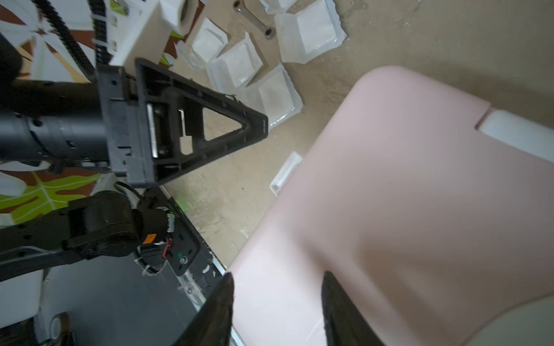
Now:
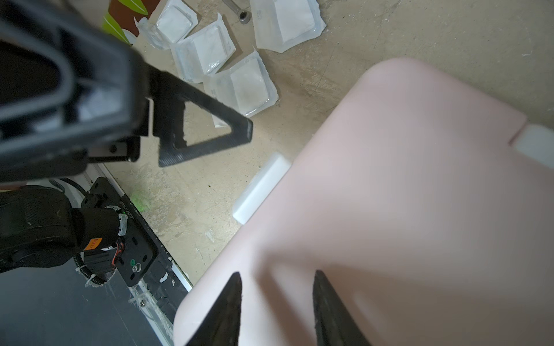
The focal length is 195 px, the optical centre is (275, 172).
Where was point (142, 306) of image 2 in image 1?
[189, 293]
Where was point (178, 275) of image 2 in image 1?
[218, 267]
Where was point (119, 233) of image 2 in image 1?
[168, 230]
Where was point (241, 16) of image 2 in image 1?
[266, 33]
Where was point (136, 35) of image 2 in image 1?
[175, 58]
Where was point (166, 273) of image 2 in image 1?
[208, 265]
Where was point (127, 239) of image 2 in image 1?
[174, 235]
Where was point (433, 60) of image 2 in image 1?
[457, 60]
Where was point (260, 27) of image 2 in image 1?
[284, 41]
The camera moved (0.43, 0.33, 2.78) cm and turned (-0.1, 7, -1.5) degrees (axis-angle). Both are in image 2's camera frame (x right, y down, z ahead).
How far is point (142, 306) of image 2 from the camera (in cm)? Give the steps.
Match in image 1: (189, 293)
Lens distortion: small, but non-square pixels can throw off triangulation
Depth ≈ 30.4 cm
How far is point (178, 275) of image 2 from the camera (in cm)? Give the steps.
Match in image 1: (218, 267)
Lens distortion: small, but non-square pixels can throw off triangulation
Depth ≈ 30.0 cm
